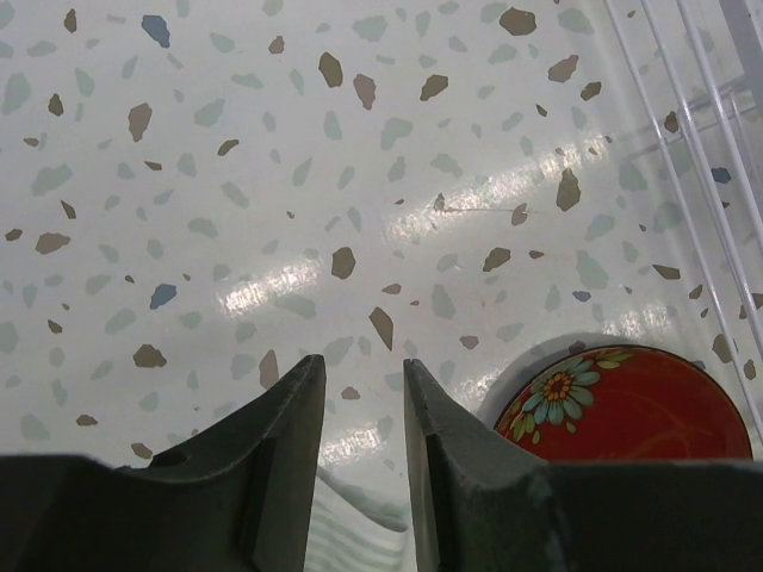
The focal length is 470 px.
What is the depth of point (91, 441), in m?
0.282
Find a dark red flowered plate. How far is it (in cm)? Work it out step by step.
Location: (615, 402)
Opposite edges: (509, 402), (732, 402)
Size in pixels = 732 - 509 = 223 px
Actual size ≈ 13.0 cm
Depth = focal length × actual size / size in pixels = 470 × 13.0 / 223 = 27.4 cm
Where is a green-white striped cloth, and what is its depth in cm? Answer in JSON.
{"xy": [346, 541], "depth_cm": 27.5}
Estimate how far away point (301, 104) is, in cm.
27.1
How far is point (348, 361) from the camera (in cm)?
28.1
